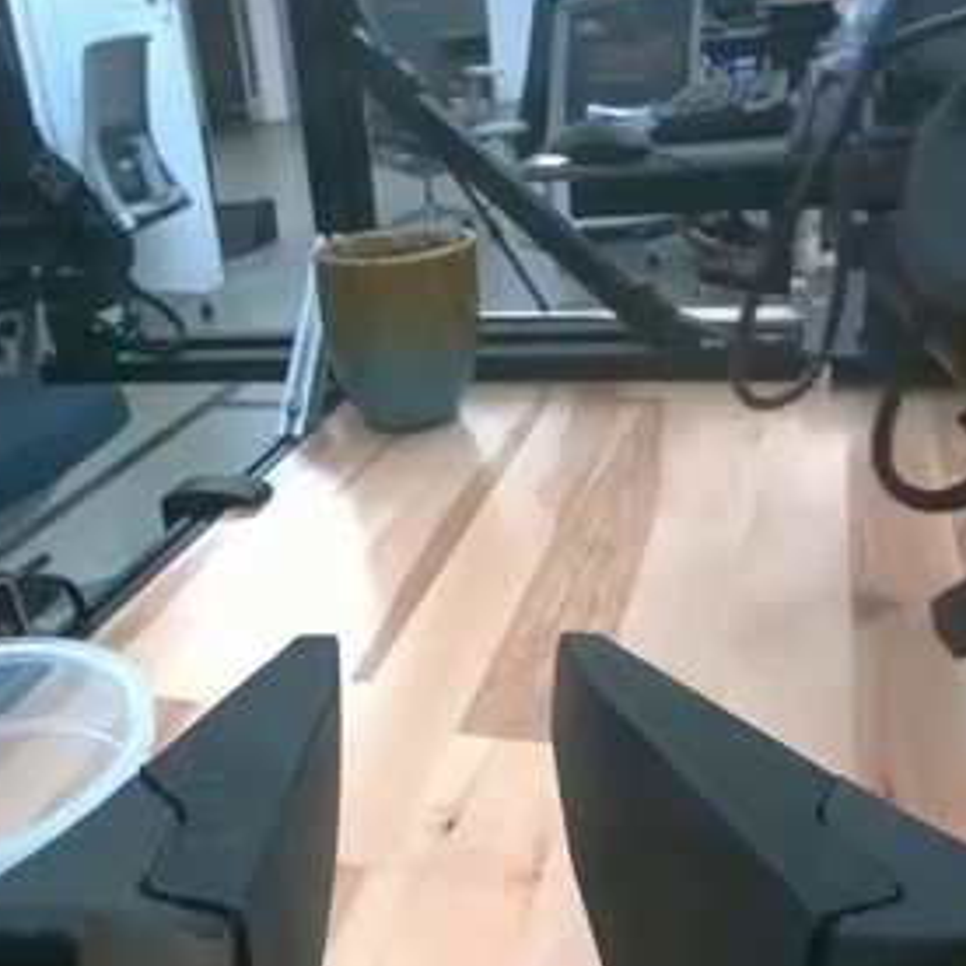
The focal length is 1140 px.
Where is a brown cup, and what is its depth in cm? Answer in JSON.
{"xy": [393, 271], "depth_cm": 66.6}
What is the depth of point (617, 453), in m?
0.643
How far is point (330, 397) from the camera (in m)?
0.769
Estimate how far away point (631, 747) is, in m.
0.081
